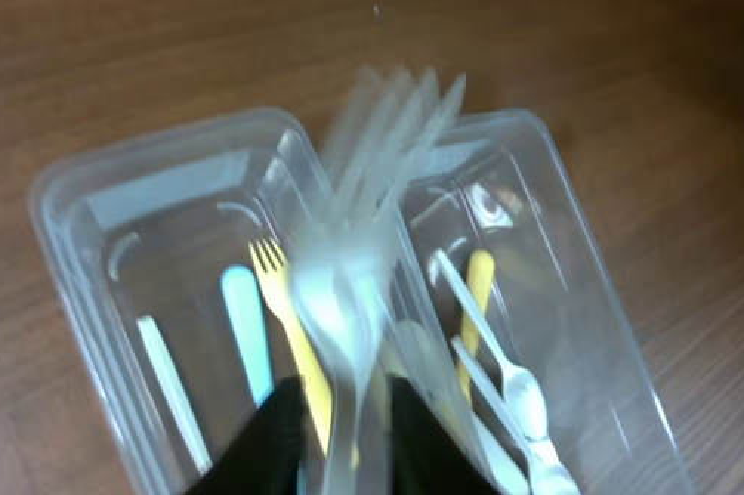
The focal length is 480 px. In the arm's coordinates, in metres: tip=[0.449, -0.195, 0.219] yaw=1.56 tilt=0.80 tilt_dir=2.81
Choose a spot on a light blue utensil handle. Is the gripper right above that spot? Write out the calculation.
Light blue utensil handle: pixel (240, 287)
Where the gripper would land: (230, 382)
Gap right in the picture ≈ 0.001 m
Gap up in the picture ≈ 0.059 m
Picture right, in the arm's axes = (cos(yaw), sin(yaw)) = (cos(1.56), sin(1.56)) = (0.011, 1.000)
Picture up, in the arm's axes = (-sin(yaw), cos(yaw)) = (-1.000, 0.011)
Move = gap right × picture right + gap up × picture up = 0.001 × (0.011, 1.000) + 0.059 × (-1.000, 0.011) = (-0.059, 0.002) m
Goal = tip + move = (0.449, -0.195) + (-0.059, 0.002) = (0.390, -0.193) m
Distance to move = √((-0.059)² + 0.002²) = 0.059 m
Lined up (within 0.02 m)? 0.059 ≥ 0.02, so no
